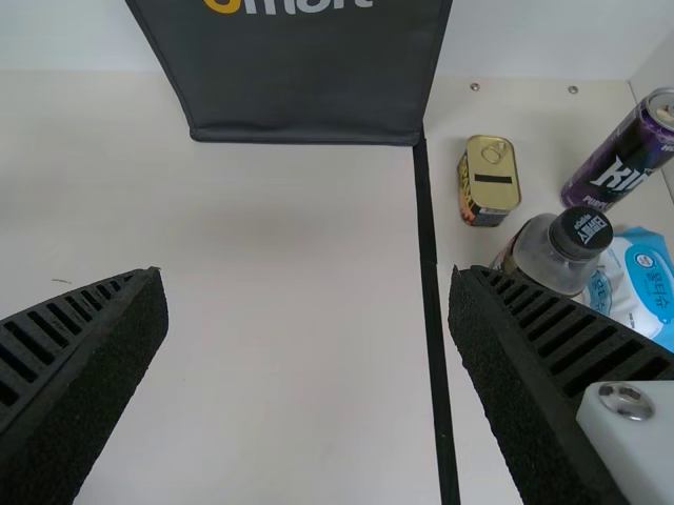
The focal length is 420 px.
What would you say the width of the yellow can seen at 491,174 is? 2.6 inches
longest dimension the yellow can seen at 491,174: 4.4 inches
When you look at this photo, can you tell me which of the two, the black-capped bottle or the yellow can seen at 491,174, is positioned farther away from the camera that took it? the yellow can
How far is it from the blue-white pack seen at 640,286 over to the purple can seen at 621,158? 5.2 inches
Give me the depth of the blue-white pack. 16.3 inches
